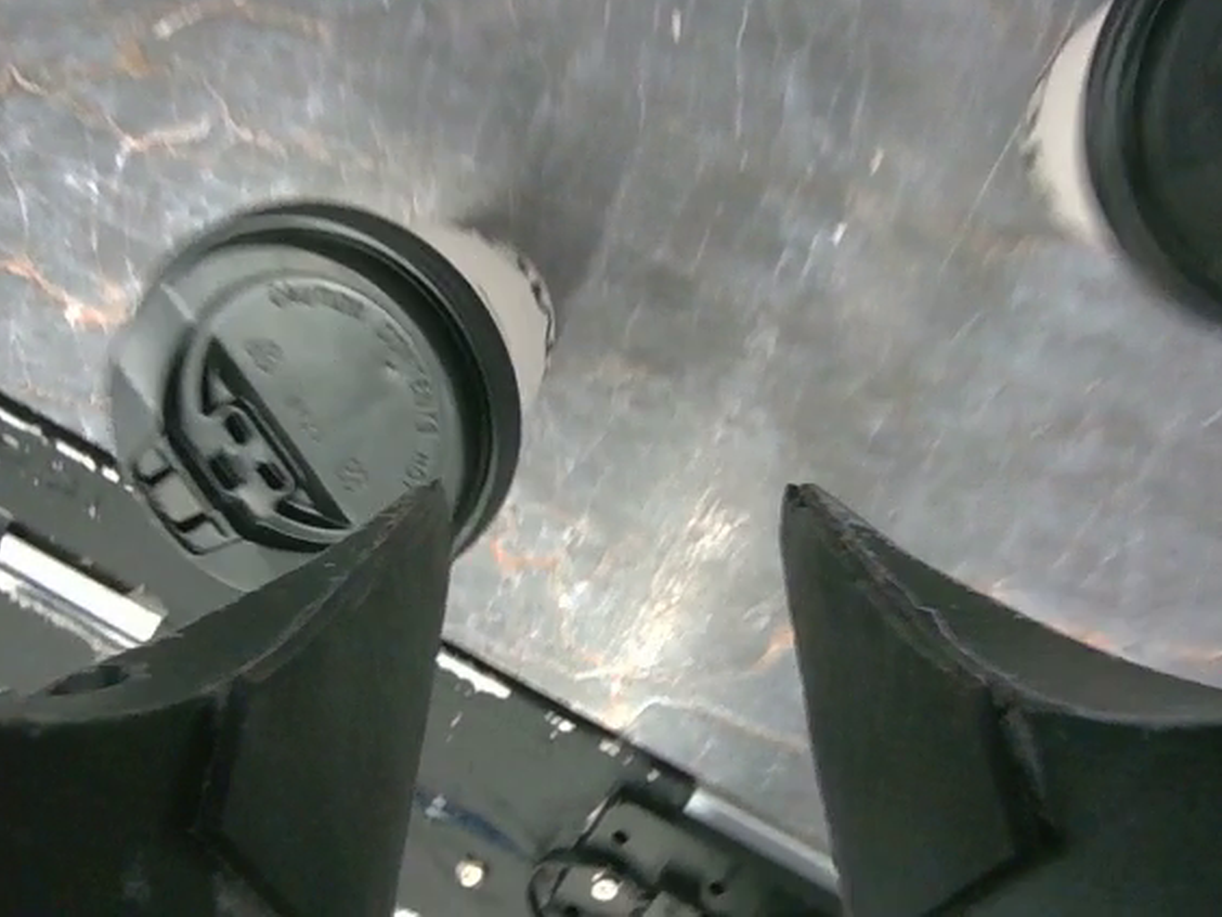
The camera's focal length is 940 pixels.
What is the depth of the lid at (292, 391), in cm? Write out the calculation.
Actual span ≈ 8.7 cm
Edge pixels: (114, 426), (506, 351)
Span in the image = √((506 − 114)² + (426 − 351)²) = 399 px
Distance from the camera = focal length × actual span ÷ span in the image = 940 × 8.7 ÷ 399 = 20.5 cm
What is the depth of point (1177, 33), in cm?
16.0
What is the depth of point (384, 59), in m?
0.30
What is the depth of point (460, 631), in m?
0.34
